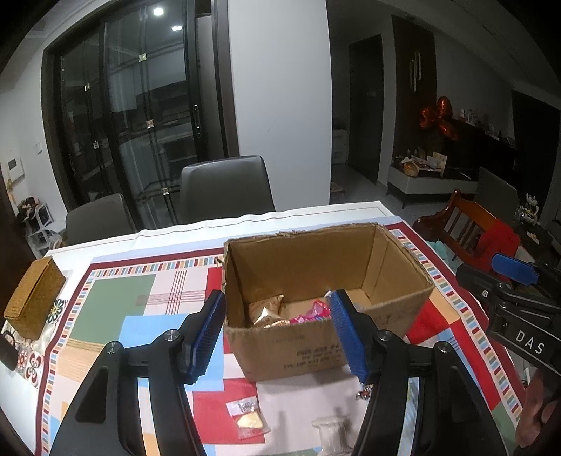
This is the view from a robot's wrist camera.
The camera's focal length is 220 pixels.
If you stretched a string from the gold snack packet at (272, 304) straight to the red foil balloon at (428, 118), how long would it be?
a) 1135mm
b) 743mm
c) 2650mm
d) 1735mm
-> c) 2650mm
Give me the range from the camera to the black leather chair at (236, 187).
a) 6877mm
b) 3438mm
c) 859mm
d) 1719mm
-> c) 859mm
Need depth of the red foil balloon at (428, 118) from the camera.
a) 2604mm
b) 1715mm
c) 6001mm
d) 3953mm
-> b) 1715mm
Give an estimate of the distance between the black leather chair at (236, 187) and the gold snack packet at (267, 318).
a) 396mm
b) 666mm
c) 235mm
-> b) 666mm
